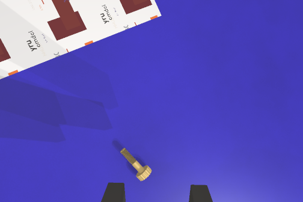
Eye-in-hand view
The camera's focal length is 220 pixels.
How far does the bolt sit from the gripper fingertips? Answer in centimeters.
4.6cm from the fingertips.
